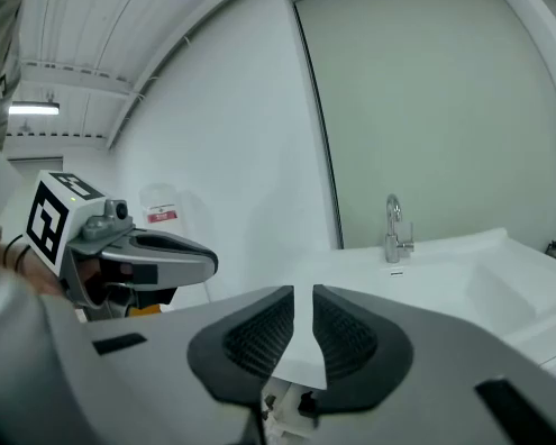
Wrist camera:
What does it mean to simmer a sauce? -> Cook it gently just below boiling.
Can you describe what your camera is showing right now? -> I see a white basin with a shiny metal tap in front of a large pale greenish panel, next to a white wall. On the left, a hand is near another gripper device that carries a black-and-white square marker. My own two dark, textured fingertips are at the bottom of the view.
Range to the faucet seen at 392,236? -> about 51.4 centimetres
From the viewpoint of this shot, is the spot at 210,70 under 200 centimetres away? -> yes
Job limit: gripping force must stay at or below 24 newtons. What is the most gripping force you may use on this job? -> I may use at most 24 newtons of gripping force.
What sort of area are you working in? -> A white-walled washing area with a sink.
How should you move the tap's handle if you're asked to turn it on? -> Gently, without forcing it.
